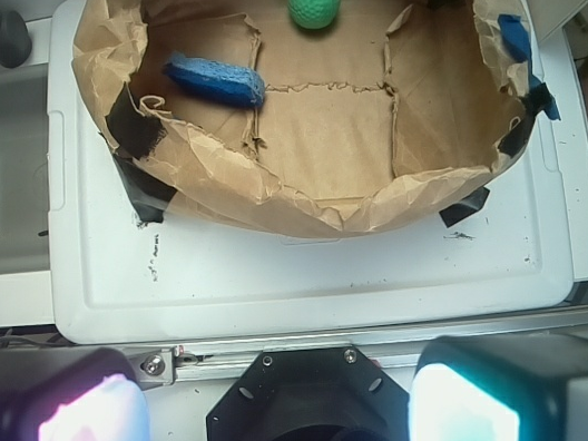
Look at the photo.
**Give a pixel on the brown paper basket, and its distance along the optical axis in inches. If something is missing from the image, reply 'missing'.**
(294, 207), 6 inches

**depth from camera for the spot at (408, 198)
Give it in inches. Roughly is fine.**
6 inches.

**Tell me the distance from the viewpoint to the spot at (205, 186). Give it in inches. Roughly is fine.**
7 inches.

